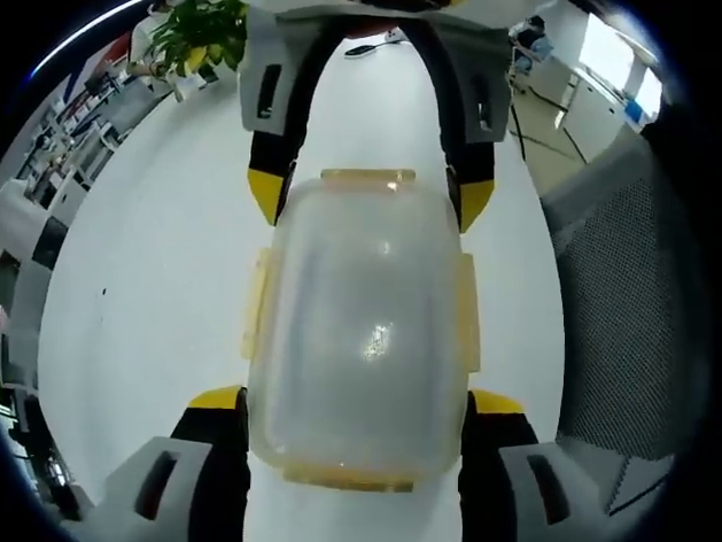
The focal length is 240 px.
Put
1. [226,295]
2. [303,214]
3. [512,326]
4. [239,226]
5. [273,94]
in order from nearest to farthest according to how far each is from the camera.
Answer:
[273,94], [303,214], [512,326], [226,295], [239,226]

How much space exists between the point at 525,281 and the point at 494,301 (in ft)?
0.140

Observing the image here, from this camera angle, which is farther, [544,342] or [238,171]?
[238,171]

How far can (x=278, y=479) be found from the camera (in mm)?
132

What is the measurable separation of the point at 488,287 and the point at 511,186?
0.464 ft

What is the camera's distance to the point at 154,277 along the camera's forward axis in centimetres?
21.4

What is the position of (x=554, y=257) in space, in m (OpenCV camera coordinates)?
(0.206, -0.016, 0.198)

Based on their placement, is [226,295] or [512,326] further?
[226,295]

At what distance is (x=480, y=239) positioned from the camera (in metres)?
0.208

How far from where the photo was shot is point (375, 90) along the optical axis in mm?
338

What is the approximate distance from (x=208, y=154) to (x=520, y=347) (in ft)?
1.540

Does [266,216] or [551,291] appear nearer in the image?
[266,216]

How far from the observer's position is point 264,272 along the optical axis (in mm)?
138

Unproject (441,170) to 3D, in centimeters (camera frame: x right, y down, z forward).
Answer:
(9.0, -11.3, 24.6)

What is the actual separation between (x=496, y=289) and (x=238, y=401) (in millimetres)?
204

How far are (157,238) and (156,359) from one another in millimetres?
161

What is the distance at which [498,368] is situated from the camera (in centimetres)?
16.1

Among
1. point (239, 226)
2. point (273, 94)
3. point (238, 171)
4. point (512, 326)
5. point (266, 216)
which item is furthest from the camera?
point (238, 171)

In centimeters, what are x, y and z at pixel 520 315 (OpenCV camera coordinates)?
(14.0, 3.7, 17.7)

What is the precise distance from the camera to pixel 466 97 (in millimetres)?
75

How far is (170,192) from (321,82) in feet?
1.129

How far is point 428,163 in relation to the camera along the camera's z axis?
25.1 centimetres

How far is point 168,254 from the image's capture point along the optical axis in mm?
225
